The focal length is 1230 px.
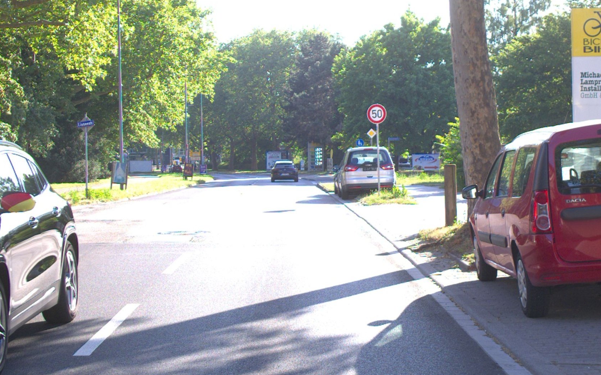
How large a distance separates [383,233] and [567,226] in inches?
489

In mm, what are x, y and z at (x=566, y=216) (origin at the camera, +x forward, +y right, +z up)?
(10049, 2172, -239)

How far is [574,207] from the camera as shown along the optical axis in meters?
10.0

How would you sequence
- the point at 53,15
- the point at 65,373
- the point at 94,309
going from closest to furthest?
the point at 65,373 → the point at 94,309 → the point at 53,15

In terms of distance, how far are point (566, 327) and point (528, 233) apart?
88 centimetres

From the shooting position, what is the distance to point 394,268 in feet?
50.6

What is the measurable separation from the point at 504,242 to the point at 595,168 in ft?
6.39

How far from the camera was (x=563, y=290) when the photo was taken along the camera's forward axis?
1059cm

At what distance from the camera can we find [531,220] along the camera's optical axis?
1036 centimetres

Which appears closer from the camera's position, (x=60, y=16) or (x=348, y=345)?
(x=348, y=345)

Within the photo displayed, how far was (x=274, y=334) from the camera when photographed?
10.1 metres

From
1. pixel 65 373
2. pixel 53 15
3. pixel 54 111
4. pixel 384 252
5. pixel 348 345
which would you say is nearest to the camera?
pixel 65 373

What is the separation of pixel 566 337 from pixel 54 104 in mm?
58866

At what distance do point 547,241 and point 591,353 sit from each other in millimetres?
1427

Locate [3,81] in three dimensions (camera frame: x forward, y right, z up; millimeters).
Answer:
(52150, -12574, 4444)

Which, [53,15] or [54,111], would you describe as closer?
[53,15]

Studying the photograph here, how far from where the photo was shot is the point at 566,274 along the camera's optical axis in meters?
10.0

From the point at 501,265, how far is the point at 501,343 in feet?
10.5

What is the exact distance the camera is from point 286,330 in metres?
10.3

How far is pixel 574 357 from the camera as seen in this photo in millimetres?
8715

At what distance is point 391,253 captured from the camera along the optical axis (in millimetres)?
17746

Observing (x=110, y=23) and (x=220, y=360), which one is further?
(x=110, y=23)

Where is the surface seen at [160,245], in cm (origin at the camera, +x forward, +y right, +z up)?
(1933, -220, -90)
